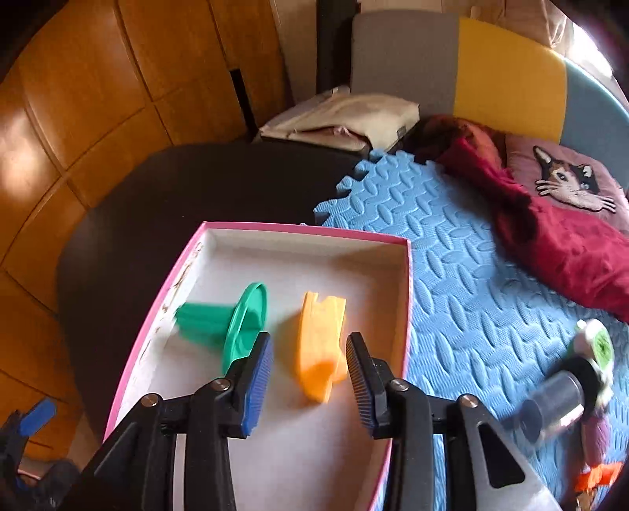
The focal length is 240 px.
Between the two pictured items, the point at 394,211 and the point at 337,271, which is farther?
the point at 394,211

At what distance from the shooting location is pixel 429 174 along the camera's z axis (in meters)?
0.259

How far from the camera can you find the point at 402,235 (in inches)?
8.23

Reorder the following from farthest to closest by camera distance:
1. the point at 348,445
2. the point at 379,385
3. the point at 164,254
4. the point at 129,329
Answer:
the point at 164,254, the point at 129,329, the point at 348,445, the point at 379,385

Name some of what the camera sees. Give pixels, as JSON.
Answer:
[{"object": "dark red cloth", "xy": [550, 244]}, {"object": "small clear jar", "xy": [558, 401]}, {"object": "green-and-white toy", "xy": [598, 346]}]

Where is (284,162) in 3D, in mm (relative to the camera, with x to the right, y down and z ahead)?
(-38, -175, 349)

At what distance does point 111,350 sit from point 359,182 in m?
0.357

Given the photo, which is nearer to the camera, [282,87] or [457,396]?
[457,396]

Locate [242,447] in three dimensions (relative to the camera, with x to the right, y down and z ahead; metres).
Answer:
(-0.044, 0.115, 0.125)

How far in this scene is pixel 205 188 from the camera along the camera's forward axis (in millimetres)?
355

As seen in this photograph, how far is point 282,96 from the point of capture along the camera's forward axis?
1009 mm

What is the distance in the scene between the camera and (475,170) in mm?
221

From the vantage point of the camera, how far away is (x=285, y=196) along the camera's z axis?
0.959 ft

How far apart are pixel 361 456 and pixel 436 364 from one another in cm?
8.0

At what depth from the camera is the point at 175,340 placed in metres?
0.179

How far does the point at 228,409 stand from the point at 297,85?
1.422 meters

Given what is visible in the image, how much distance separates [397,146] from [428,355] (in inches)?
18.21

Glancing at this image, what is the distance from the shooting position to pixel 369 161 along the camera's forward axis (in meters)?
0.294
